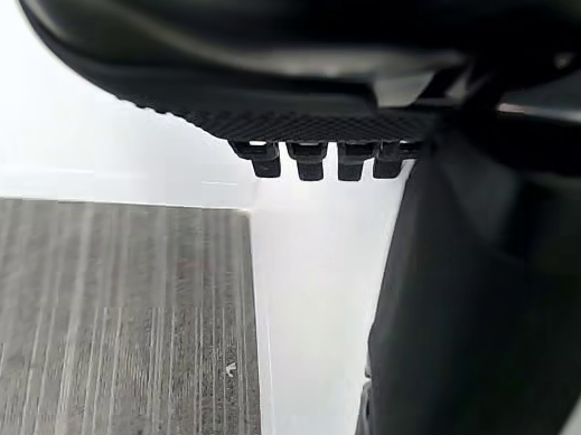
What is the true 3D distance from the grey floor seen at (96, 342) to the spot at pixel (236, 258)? 0.252m
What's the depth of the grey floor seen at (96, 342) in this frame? 0.534m
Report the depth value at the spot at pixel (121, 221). 0.627m
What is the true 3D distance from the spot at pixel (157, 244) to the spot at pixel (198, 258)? 0.075m
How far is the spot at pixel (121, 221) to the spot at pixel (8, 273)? 0.172m
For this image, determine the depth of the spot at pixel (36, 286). 0.549m
